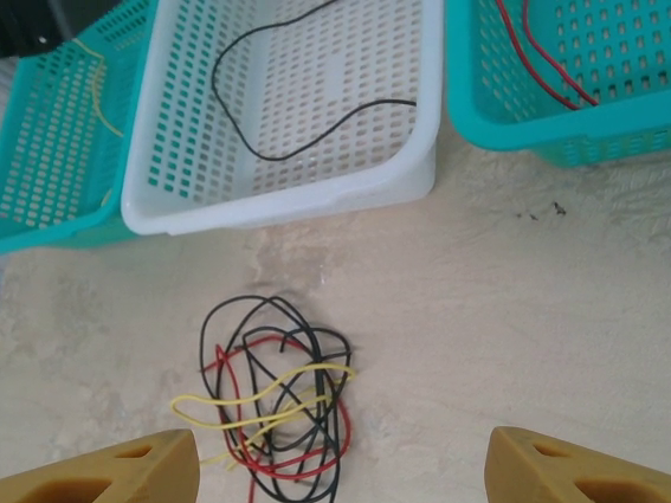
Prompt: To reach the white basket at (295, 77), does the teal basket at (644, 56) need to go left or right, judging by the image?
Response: Left.

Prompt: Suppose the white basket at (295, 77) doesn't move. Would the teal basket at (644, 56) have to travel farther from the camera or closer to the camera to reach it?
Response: Farther.

